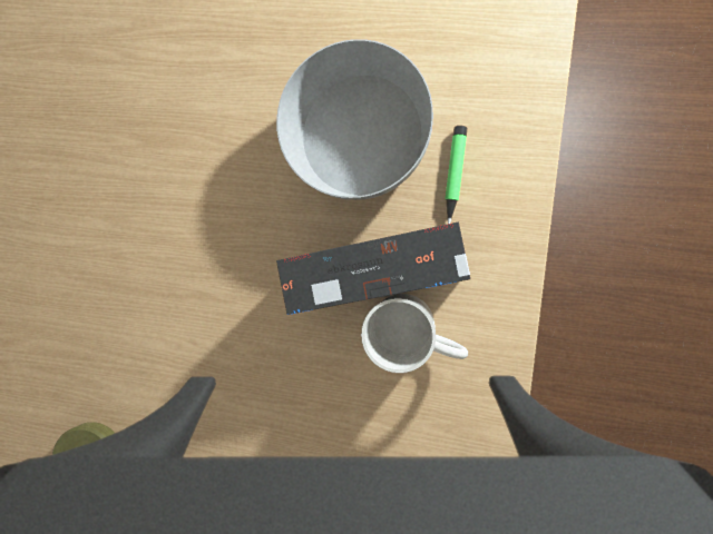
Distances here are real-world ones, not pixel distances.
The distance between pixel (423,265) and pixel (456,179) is 12 centimetres.
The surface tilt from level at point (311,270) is 0°.
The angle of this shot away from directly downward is 9°.
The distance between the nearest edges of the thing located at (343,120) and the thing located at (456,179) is 3 centimetres.
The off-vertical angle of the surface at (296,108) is 13°.
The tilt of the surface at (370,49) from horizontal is 86°.
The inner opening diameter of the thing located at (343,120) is 16 centimetres.
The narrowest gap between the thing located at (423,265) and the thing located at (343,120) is 5 centimetres.
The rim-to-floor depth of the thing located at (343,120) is 6 centimetres.
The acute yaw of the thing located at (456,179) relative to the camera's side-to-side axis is 83°.
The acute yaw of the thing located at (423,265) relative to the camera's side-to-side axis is 11°.
